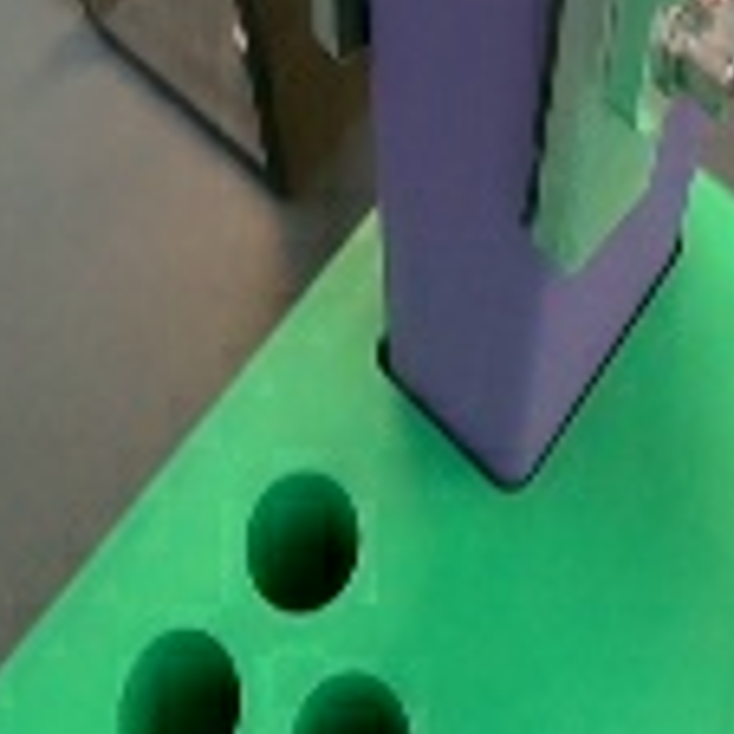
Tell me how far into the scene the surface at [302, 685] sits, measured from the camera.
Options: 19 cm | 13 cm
19 cm

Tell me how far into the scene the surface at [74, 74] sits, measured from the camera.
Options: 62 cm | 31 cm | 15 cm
31 cm

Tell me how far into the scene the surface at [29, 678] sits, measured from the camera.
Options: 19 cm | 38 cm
19 cm

